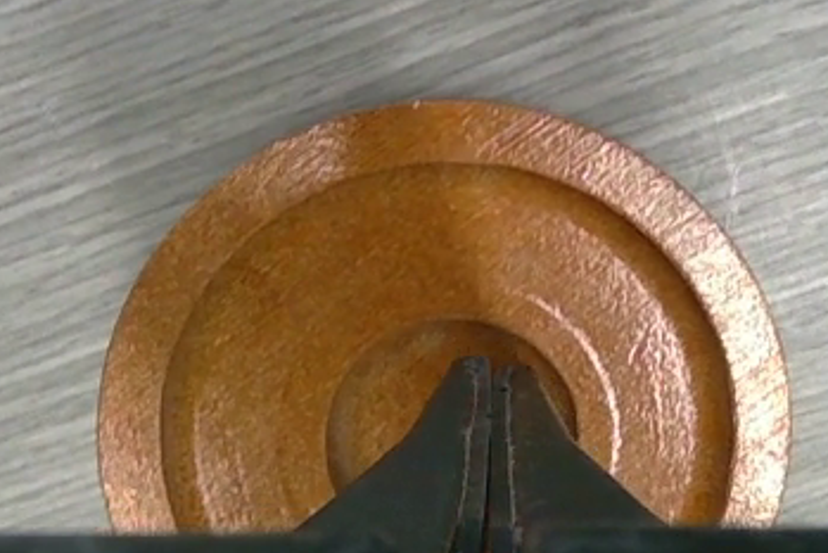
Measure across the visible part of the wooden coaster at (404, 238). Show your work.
True size ≈ 9.9 cm
Edges: (120, 319), (767, 310)
Size in pixels = √((767 − 120)² + (319 − 310)²) = 647 px
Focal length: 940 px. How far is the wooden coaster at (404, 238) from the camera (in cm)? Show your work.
Depth = focal length × true size ÷ size in pixels = 940 × 9.9 ÷ 647 = 14.4 cm
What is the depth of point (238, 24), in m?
0.14
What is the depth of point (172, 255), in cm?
13.9
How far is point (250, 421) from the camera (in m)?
0.15
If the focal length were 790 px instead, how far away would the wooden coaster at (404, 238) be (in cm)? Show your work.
Depth = focal length × true size ÷ size in pixels = 790 × 9.9 ÷ 647 = 12.1 cm
